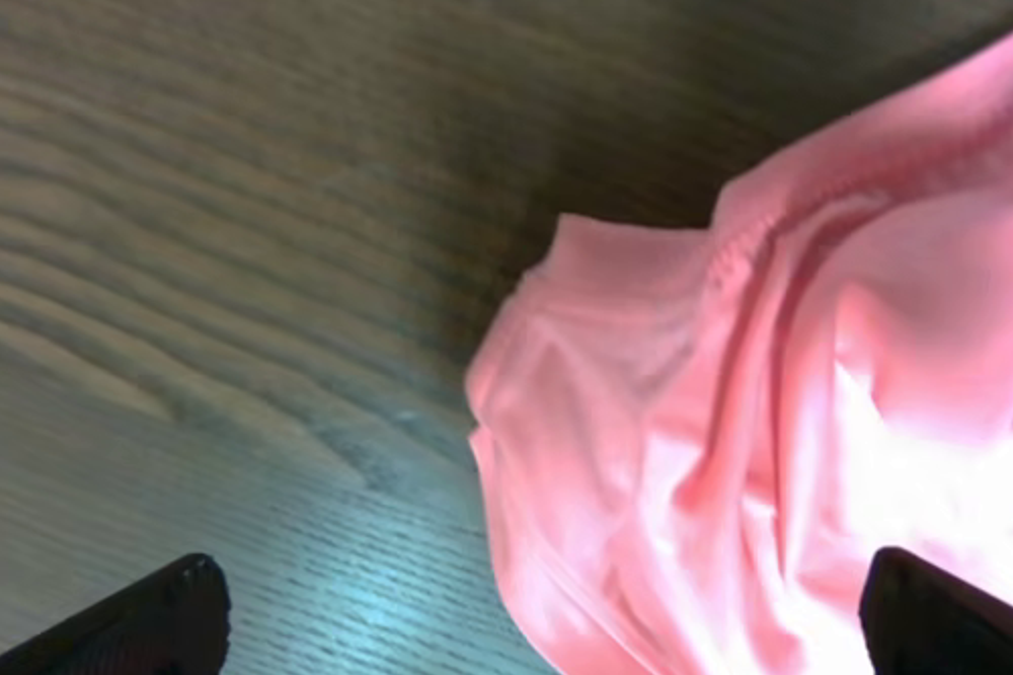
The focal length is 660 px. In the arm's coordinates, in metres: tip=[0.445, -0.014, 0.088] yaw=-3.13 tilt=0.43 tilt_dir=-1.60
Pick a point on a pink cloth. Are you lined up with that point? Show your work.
Pink cloth: pixel (847, 373)
Going straight down, the gripper lands at: (523, 463)
Error right in the picture ≈ 0.089 m
Error up in the picture ≈ 0.026 m
Picture right, in the arm's axes = (cos(yaw), sin(yaw)) = (cos(-3.13), sin(-3.13)) = (-1.000, -0.012)
Picture up, in the arm's axes = (-sin(yaw), cos(yaw)) = (0.012, -1.000)
Move = error right × picture right + error up × picture up = 0.089 × (-1.000, -0.012) + 0.026 × (0.012, -1.000) = (-0.089, -0.027) m
Target = tip + move = (0.445, -0.014) + (-0.089, -0.027) = (0.356, -0.041) m
Length of the move = √((-0.089)² + (-0.027)²) = 0.093 m
Lined up (within 0.02 m)? 0.093 ≥ 0.02, so no
